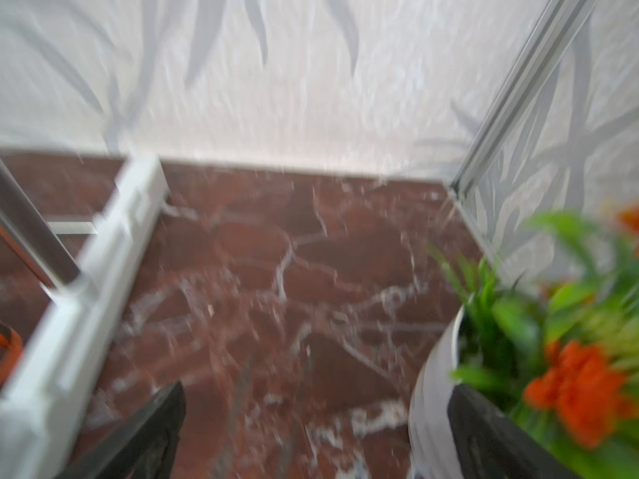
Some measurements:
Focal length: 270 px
<question>Depth reading at the spot at column 74, row 381?</question>
<answer>Approx. 18.8 centimeters.</answer>
<question>What's the spatial distance between the spot at column 278, row 444 and the spot at column 303, row 291?</question>
<answer>Approx. 13.0 centimeters.</answer>
<question>The spot at column 278, row 444 further away than the spot at column 174, row 275? Yes or no?</question>
<answer>No.</answer>
<question>please estimate depth for the spot at column 186, row 241</question>
<answer>Approx. 31.7 centimeters.</answer>
<question>what is distance between the spot at column 215, row 327 and the spot at column 234, row 250</question>
<answer>Approx. 9.2 centimeters.</answer>
<question>Camera distance of the spot at column 215, row 327?</question>
<answer>Approx. 25.5 centimeters.</answer>
<question>How much distance separates the camera from the spot at column 303, row 291?</question>
<answer>Approx. 29.5 centimeters.</answer>
<question>Estimate the true distance between the spot at column 186, row 241 and the spot at column 74, row 381.</question>
<answer>Approx. 15.9 centimeters.</answer>
